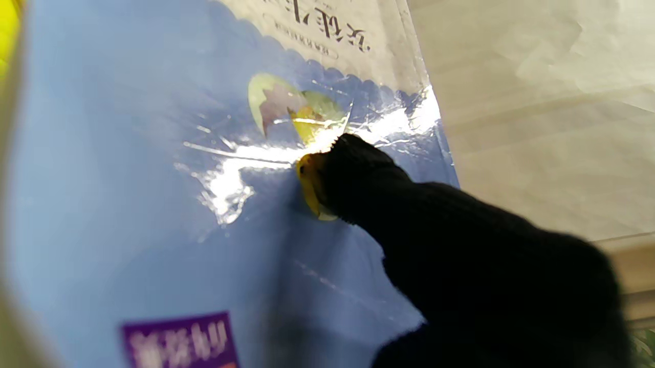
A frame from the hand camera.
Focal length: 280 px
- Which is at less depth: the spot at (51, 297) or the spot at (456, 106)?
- Going with the spot at (51, 297).
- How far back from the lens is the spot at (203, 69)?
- I'd say 10.6 centimetres.
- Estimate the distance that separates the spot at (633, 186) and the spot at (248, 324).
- It comes to 60.6 centimetres.
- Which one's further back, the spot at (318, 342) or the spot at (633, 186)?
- the spot at (633, 186)
